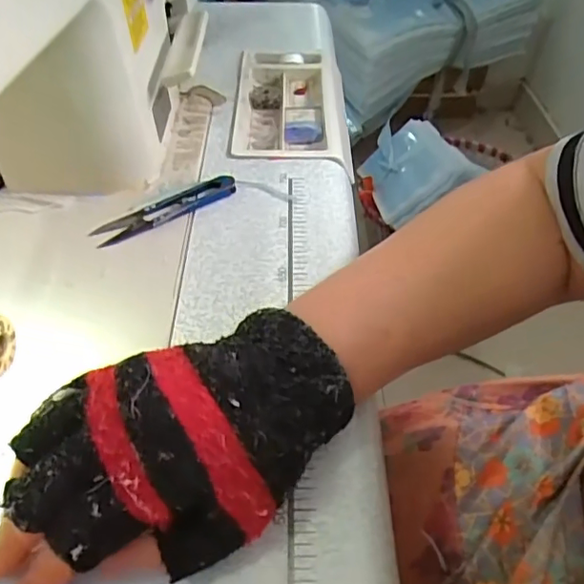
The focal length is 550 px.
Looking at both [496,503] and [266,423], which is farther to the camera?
[496,503]

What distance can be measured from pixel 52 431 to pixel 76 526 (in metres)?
0.040

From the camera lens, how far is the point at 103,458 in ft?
0.675

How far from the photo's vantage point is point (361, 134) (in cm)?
154.1

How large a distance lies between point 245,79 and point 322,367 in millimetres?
371

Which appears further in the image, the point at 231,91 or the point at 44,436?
the point at 231,91

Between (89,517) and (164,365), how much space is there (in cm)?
6.5

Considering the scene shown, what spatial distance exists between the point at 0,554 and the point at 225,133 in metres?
0.346

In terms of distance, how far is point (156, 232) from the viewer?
0.370 metres

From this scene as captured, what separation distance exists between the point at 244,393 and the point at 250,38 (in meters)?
0.564

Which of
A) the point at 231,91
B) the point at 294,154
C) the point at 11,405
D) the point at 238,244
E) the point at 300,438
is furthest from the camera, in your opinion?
the point at 231,91

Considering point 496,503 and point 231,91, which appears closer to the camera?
point 496,503

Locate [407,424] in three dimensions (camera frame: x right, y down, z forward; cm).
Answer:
(9.5, 10.9, 44.9)

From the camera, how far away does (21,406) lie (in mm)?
305

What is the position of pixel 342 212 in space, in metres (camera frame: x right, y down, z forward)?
(0.037, -0.058, 0.399)

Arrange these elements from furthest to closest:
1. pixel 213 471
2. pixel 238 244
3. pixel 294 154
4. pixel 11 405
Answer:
pixel 294 154, pixel 238 244, pixel 11 405, pixel 213 471

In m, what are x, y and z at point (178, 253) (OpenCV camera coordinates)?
(-0.075, -0.026, 0.361)

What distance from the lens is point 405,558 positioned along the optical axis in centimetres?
40.9

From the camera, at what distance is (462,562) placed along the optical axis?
397 millimetres

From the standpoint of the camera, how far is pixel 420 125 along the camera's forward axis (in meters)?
1.172

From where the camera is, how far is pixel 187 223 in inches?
14.85

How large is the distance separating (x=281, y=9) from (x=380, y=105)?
2.938ft

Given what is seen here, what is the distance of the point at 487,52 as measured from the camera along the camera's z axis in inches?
58.09
